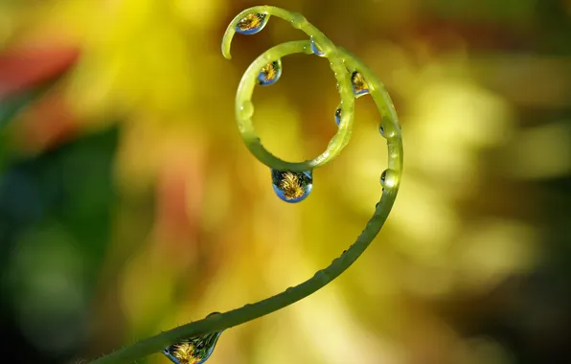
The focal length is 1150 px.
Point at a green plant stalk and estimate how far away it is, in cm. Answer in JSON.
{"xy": [276, 56], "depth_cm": 8.3}
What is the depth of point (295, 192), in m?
0.091
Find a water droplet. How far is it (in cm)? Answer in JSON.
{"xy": [292, 185], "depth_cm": 9.1}
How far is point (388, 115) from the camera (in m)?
0.085
